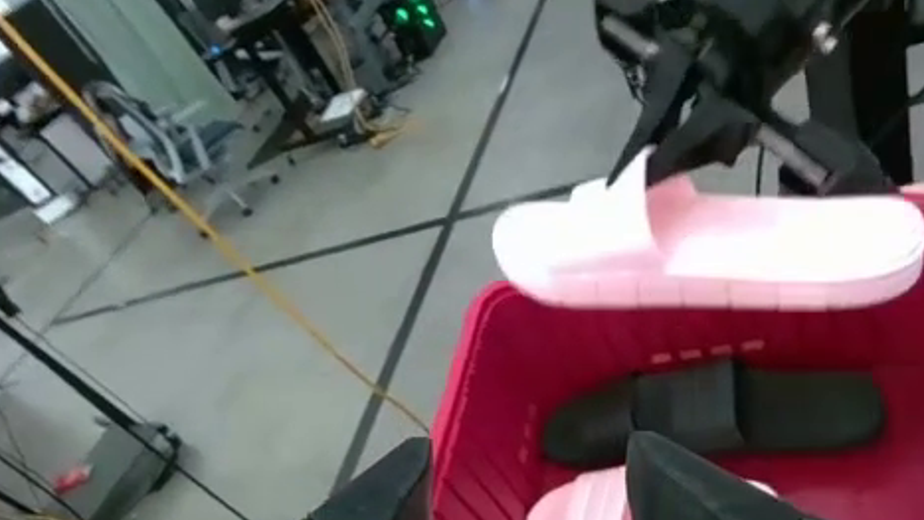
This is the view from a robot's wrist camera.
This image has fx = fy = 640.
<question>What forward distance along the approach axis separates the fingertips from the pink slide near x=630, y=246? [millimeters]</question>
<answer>260 mm</answer>
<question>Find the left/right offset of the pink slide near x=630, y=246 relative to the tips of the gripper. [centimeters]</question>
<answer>8.1 cm to the right</answer>
